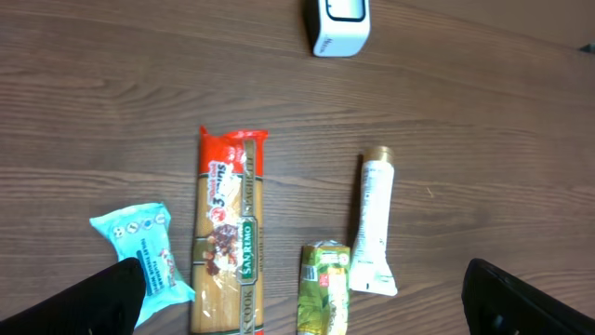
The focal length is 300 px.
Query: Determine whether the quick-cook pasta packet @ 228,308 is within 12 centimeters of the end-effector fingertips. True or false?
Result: False.
